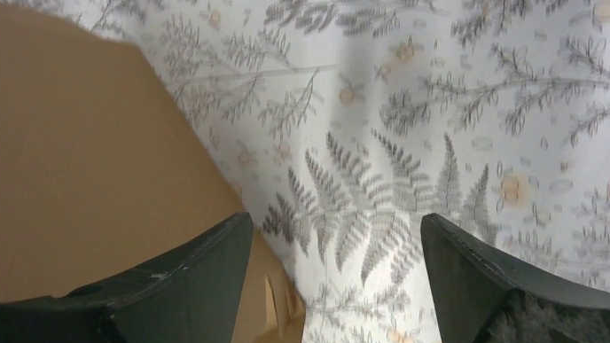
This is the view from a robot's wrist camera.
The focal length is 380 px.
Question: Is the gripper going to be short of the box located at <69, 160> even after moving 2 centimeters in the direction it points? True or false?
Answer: true

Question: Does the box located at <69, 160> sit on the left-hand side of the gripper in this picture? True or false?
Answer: true

